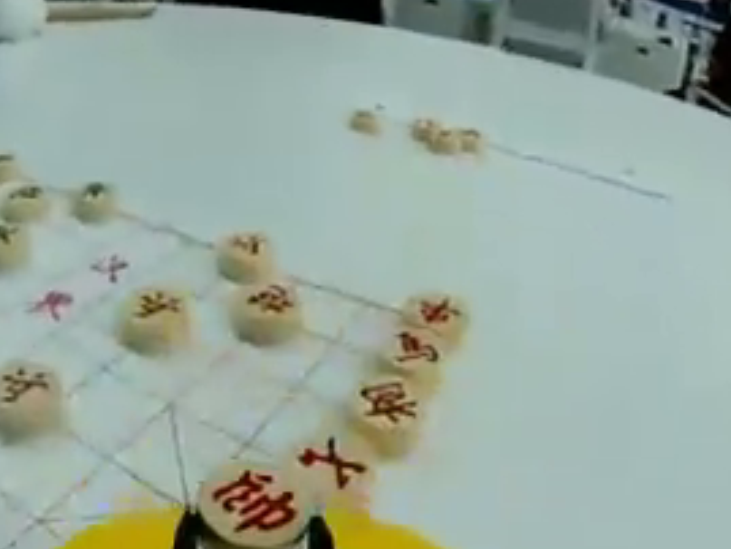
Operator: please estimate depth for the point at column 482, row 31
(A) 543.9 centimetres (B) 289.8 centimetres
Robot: (B)
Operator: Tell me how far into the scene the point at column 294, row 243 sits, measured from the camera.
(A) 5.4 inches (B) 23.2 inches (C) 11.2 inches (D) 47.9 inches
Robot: (C)
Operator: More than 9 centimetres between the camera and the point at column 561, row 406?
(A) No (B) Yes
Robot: (B)
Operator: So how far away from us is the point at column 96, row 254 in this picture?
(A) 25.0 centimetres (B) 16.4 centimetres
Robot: (A)
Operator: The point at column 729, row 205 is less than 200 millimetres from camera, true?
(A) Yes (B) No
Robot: (B)
